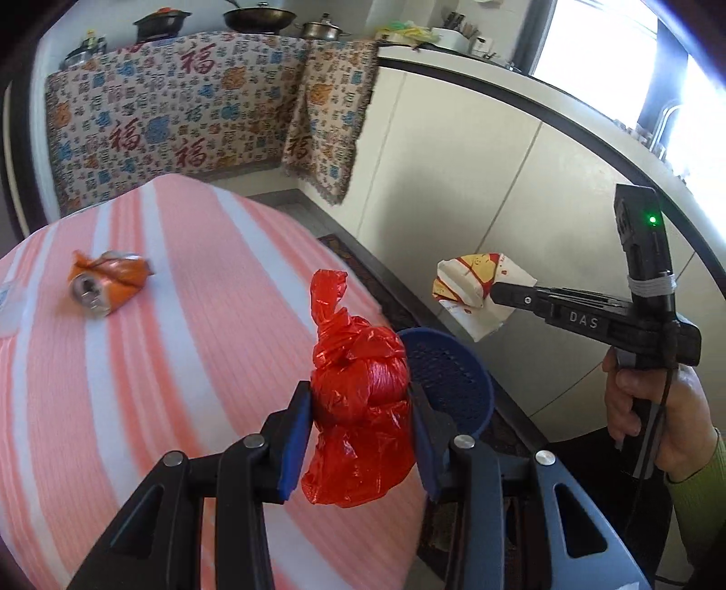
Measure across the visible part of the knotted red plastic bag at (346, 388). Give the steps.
Real span ≈ 4.1 cm
Edges: (311, 387), (407, 392)
Span in pixels = √((407 − 311)² + (392 − 387)²) = 96 px
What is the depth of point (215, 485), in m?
0.061
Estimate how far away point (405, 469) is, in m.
0.103
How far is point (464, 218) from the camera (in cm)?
61.2
